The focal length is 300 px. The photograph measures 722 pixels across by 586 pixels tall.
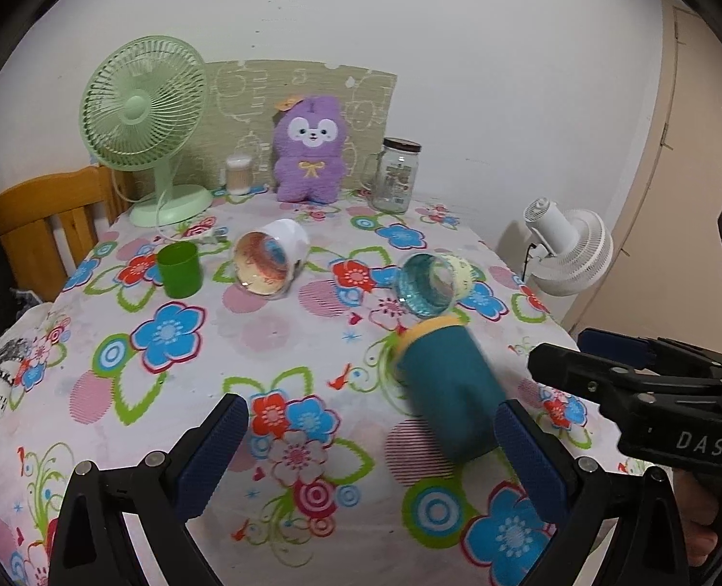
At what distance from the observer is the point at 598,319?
1016 millimetres

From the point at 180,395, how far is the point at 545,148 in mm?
997

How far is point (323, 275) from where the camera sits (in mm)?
361

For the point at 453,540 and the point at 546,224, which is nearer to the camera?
the point at 453,540

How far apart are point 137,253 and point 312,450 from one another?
37.8 centimetres

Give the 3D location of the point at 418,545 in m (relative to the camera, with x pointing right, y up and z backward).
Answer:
(0.036, -0.163, -0.138)

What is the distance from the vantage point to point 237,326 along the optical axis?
0.272 metres

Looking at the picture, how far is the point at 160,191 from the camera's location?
1.424 feet

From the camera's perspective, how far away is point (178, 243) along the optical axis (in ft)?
0.981

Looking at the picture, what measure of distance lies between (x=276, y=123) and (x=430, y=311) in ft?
1.624

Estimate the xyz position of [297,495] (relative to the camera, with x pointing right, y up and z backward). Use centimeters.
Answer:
(-4.3, -13.2, -15.9)

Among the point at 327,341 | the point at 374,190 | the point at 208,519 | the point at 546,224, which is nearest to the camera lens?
the point at 208,519

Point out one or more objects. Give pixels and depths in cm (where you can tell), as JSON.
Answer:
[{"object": "wooden chair", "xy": [44, 222]}, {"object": "green desk fan", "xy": [145, 121]}, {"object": "small container", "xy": [239, 175], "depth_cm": 52.8}, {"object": "green cup", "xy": [179, 270], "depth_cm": 27.0}, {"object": "purple plush", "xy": [311, 149], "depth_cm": 49.2}, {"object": "white cup", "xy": [270, 260], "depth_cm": 35.7}]

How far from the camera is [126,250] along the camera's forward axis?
13.72 inches

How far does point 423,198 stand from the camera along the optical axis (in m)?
0.689

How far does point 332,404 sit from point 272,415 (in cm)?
4.9

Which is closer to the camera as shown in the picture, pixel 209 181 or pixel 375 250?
pixel 375 250

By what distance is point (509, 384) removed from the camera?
10.24 inches
